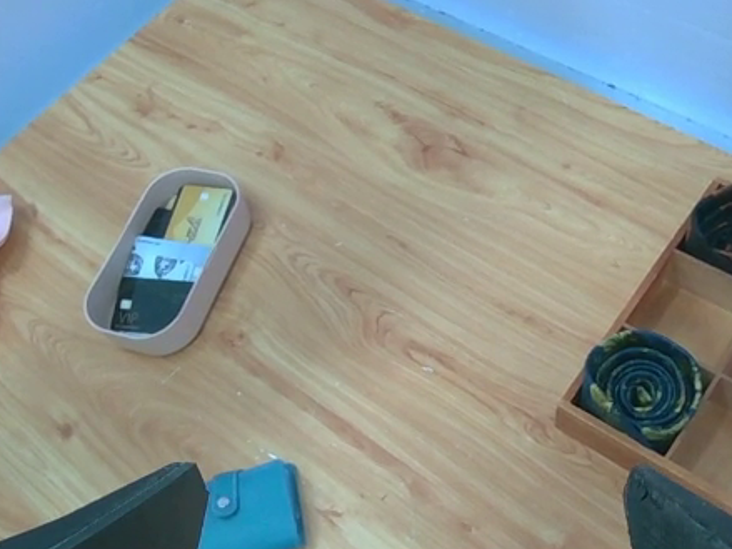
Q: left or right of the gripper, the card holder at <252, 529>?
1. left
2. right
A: 1
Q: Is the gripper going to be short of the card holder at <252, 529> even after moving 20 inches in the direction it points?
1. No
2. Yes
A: 1
